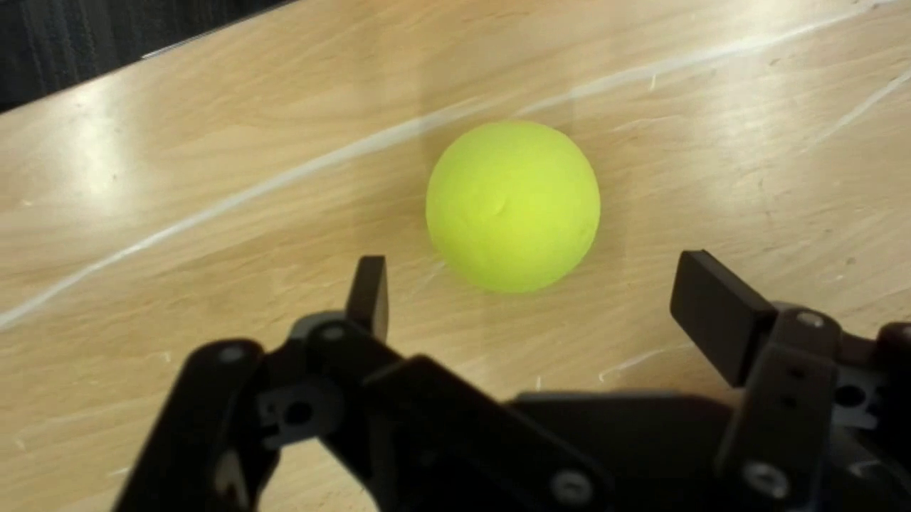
1. Before the grasp: does the ball fit within a 7.5 centimeters grip aperture?
a. Yes b. No
a
2. How far back from the lens is the ball?
a. 30 centimeters b. 57 centimeters c. 16 centimeters
c
